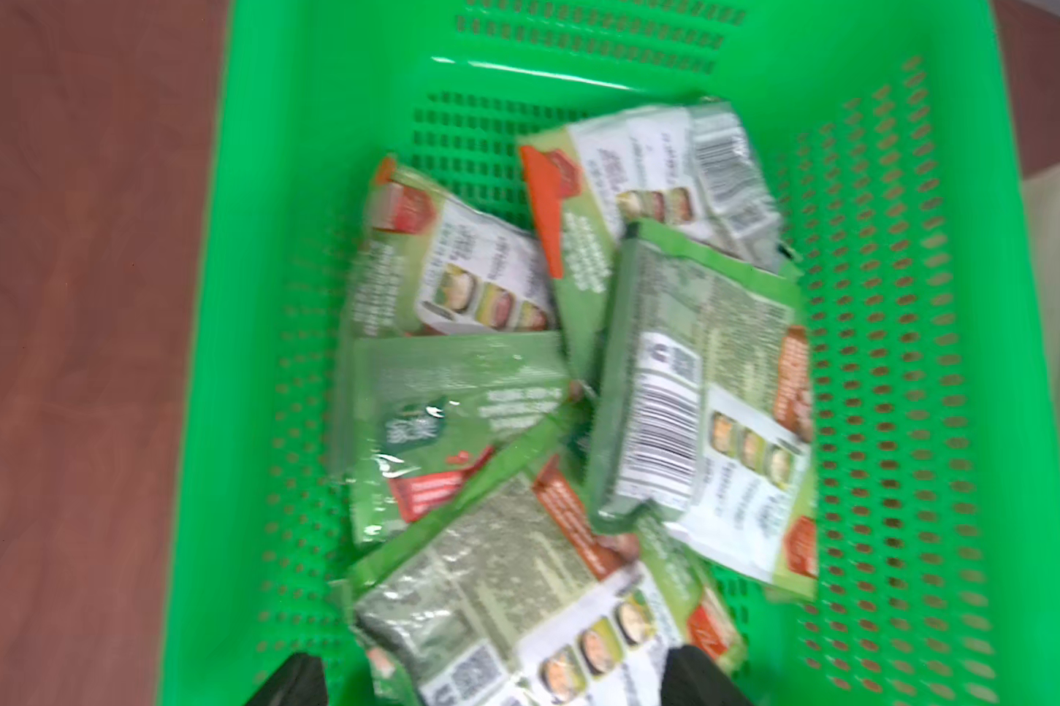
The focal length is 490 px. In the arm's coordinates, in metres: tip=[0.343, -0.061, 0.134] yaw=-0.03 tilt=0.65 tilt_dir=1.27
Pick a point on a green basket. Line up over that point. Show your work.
Green basket: at (424, 45)
Where the gripper would land: (452, 567)
Error right in the picture ≈ -0.014 m
Error up in the picture ≈ 0.217 m
Picture right, in the arm's axes = (cos(yaw), sin(yaw)) = (cos(-0.03), sin(-0.03)) = (1.000, -0.030)
Picture up, in the arm's axes = (-sin(yaw), cos(yaw)) = (0.030, 1.000)
Move = error right × picture right + error up × picture up = -0.014 × (1.000, -0.030) + 0.217 × (0.030, 1.000) = (-0.007, 0.217) m
New position = tip + move = (0.343, -0.061) + (-0.007, 0.217) = (0.336, 0.156) m
Distance to move = √((-0.007)² + 0.217²) = 0.217 m
Lined up before moving (within 0.02 m)? 0.217 ≥ 0.02, so no
